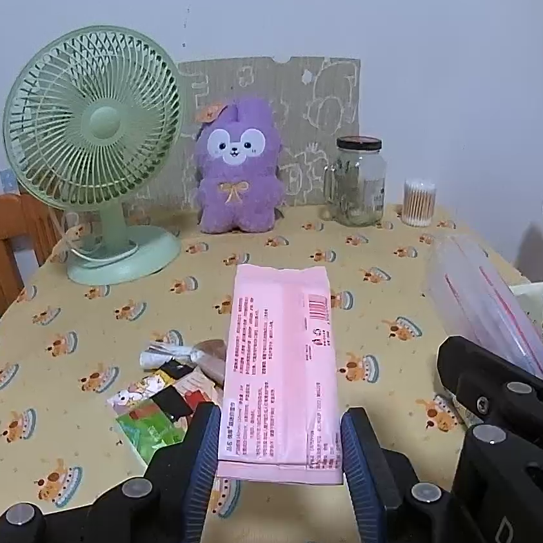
Operator: Let's figure out how wide the purple plush is.
Robot: 123 millimetres
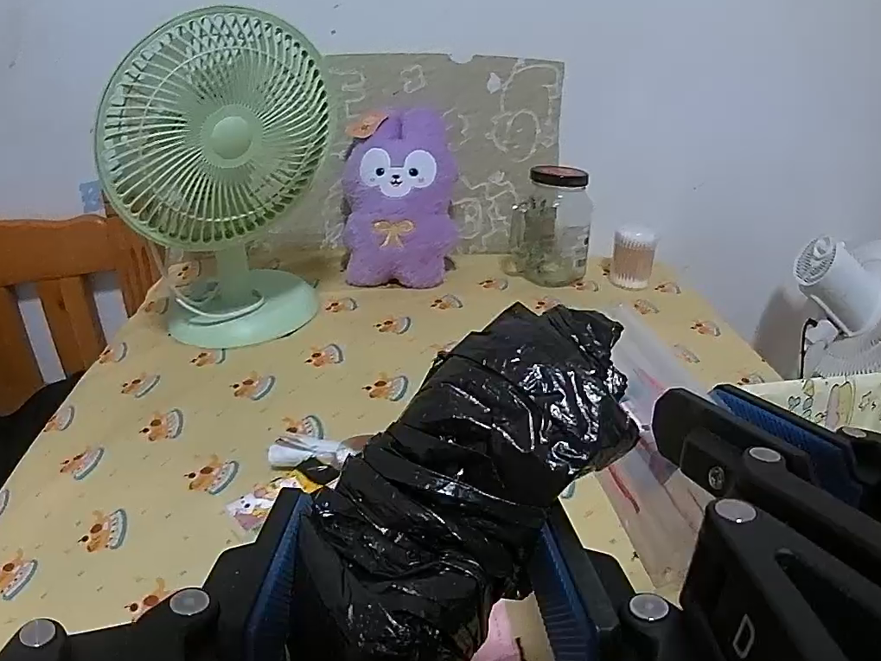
Operator: Let's figure out how wide the purple plush toy is.
Robot: 123 millimetres
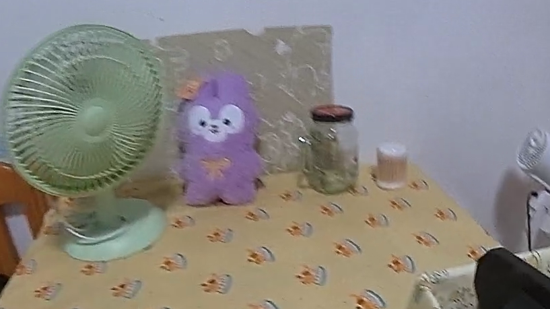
Operator: Let's figure out how wide the purple plush bunny is.
Robot: 127 millimetres
